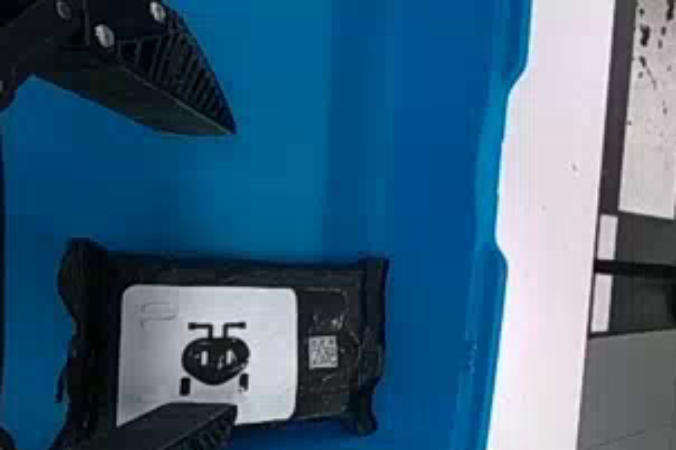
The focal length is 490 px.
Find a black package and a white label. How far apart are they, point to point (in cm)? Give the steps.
Black package: at (249, 334), depth ≈ 19.8 cm
White label: at (191, 327), depth ≈ 18.5 cm
Difference across the image ≈ 1.9 cm
Depth difference = 19.8 − 18.5 = 1.3 cm
Total distance = √(difference across the image² + depth difference²) = √(1.9² + 1.3²) = 2.3 cm
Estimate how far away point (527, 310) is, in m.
0.353
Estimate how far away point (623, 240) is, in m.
1.743
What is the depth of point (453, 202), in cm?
23.4
